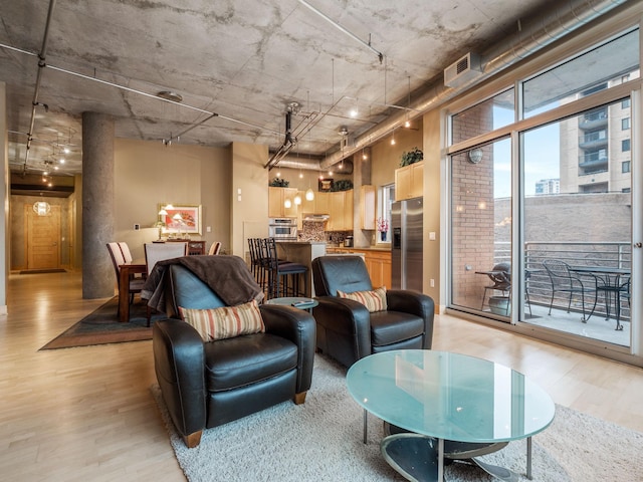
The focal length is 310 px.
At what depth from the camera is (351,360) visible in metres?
2.54

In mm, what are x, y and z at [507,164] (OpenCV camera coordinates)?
(2477, -1021, 4164)

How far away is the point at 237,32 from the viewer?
11.6 feet

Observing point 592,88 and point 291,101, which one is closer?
point 592,88

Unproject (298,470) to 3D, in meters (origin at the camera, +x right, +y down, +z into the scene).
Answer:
(-0.11, 1.13, 1.54)

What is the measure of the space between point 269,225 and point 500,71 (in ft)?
18.7

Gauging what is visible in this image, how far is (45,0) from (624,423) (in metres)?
5.89

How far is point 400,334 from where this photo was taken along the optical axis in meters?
2.68

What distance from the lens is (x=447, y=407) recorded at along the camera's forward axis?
1.45m

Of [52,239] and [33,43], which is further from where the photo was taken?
[52,239]

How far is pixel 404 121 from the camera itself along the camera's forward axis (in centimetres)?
511

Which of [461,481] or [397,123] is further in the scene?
[397,123]

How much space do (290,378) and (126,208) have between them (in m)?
6.74

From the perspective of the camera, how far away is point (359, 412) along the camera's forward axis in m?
2.06

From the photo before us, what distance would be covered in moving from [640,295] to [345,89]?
4.41 m

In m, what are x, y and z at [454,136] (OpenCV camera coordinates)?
(2.06, -1.63, 4.86)

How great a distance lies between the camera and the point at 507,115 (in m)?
4.07

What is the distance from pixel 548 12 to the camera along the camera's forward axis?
2.97 m

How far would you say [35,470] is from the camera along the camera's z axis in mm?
1567

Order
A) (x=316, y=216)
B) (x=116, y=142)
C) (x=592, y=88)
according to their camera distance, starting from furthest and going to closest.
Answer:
(x=316, y=216), (x=116, y=142), (x=592, y=88)

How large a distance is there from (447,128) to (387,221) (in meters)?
3.08

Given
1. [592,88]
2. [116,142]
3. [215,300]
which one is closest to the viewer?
[215,300]

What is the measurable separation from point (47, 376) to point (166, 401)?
1513 mm
